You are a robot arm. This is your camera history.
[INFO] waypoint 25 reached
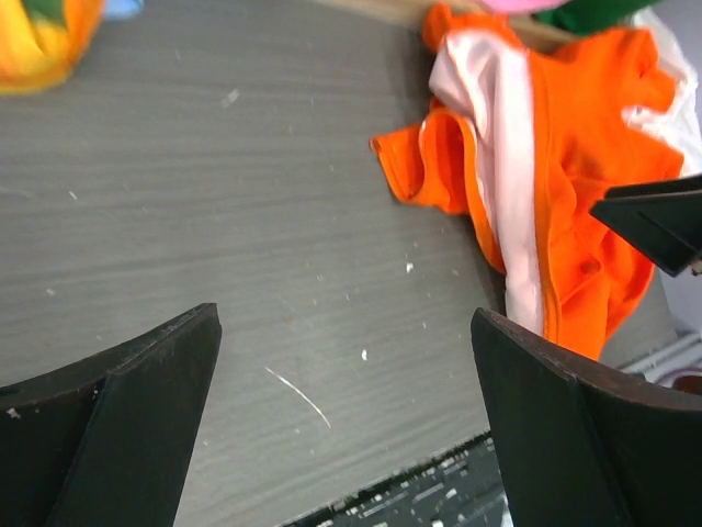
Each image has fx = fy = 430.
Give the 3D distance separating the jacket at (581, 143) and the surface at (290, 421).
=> 428 mm
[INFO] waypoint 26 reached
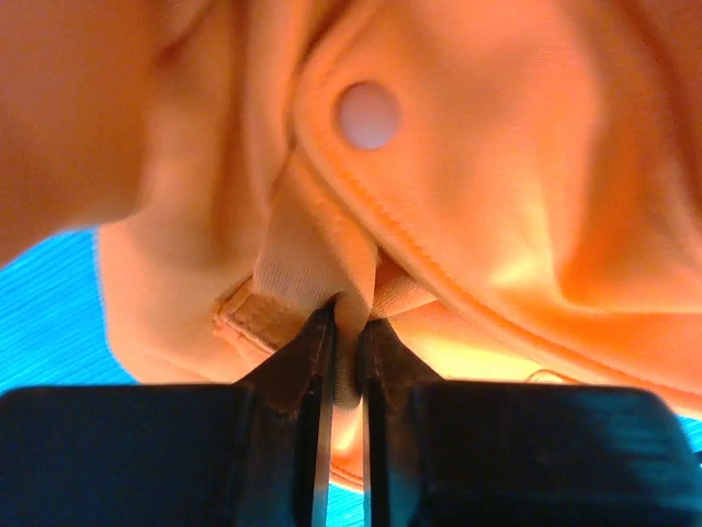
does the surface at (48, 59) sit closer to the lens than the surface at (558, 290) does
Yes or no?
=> yes
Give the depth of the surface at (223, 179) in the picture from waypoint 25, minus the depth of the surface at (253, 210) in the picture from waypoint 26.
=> 252 mm
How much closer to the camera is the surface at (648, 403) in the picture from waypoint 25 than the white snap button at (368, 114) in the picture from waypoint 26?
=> 44 mm
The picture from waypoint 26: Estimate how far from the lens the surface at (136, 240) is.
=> 127 mm
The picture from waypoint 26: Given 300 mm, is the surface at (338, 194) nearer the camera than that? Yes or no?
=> yes
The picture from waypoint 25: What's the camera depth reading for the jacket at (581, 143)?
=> 479 mm
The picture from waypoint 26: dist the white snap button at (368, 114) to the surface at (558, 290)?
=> 77 mm
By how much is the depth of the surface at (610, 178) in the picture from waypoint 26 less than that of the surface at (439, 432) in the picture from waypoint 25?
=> 321 mm
